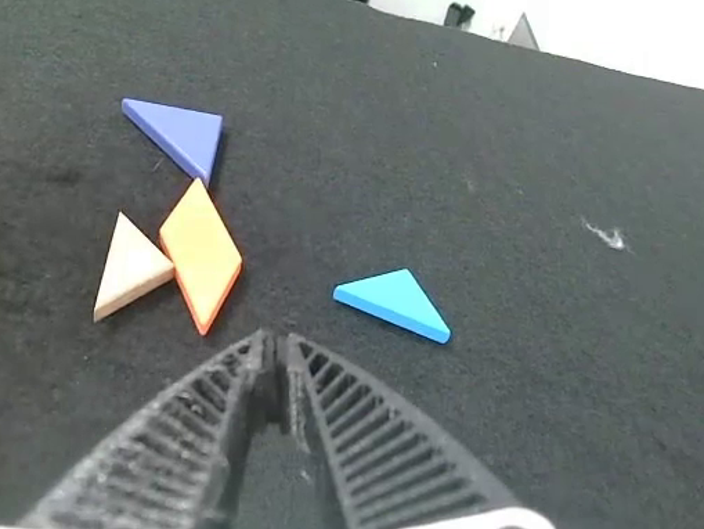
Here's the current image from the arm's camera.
> what is distance of the blue triangle at (393, 305) to the camera
Report lengths in centimetres. Leave out the unit.
25.1
> Estimate the distance from the camera to the purple triangle at (179, 130). Report lengths in centimetres. Leave out the unit.
28.9
> How far is the spot at (580, 424) from me, looking through this camera, in centimetres? Leave out the unit.
25.1
